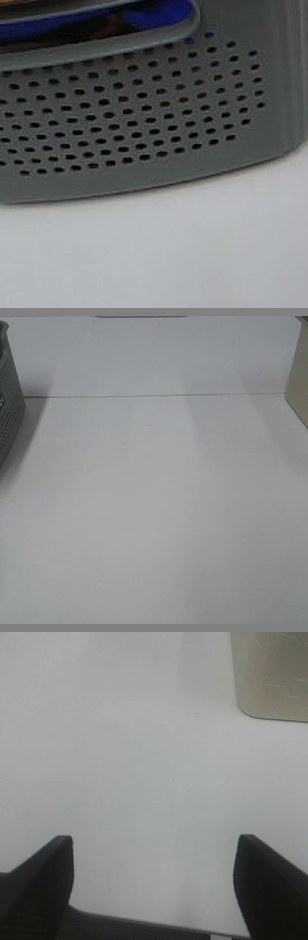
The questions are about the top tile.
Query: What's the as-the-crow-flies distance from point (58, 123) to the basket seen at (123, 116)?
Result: 2.9 centimetres.
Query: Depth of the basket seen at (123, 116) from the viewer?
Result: 41.6 centimetres.
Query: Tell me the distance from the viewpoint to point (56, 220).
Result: 48.3 centimetres.
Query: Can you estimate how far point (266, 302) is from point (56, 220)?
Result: 12.3 centimetres.
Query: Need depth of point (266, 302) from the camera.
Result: 42.5 centimetres.
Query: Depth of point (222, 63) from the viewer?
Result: 39.2 centimetres.
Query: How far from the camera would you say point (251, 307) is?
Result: 42.6 centimetres.
